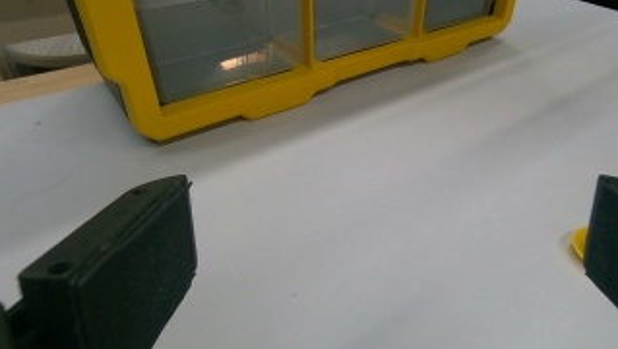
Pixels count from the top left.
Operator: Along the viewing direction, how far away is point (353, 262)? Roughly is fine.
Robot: 21 centimeters
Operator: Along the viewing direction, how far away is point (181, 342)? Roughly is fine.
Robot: 18 centimeters
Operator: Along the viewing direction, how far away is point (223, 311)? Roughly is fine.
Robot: 19 centimeters
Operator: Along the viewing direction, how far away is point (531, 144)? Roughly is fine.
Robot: 29 centimeters
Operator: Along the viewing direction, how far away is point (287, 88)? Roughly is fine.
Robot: 32 centimeters
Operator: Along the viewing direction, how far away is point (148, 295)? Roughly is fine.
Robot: 7 centimeters
